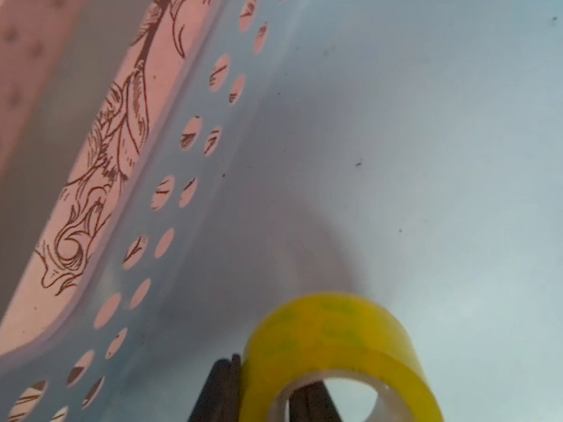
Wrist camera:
<question>which direction should the robot hand go, and how much, to face the tape at [343, 351] straight on</question>
<answer>right 1.5 cm, then up 2.1 cm</answer>
